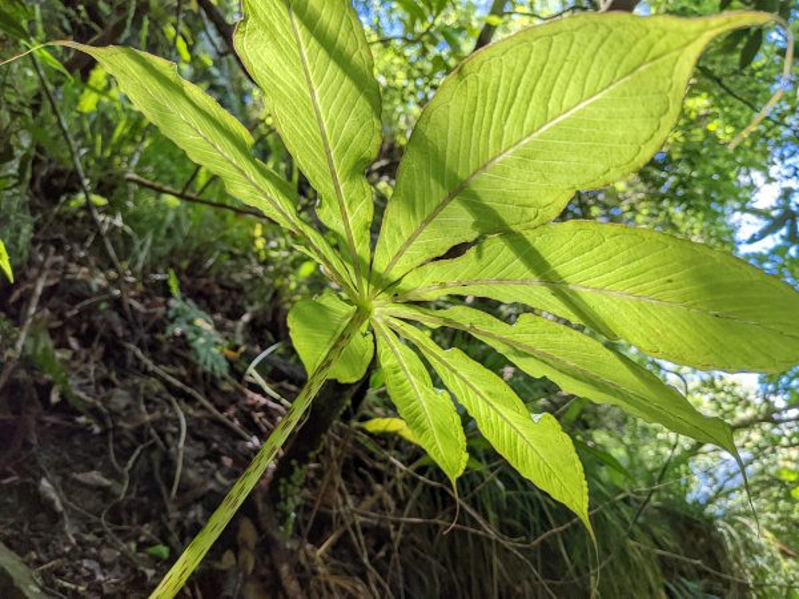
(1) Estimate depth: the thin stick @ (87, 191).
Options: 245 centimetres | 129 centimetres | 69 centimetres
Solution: 129 centimetres
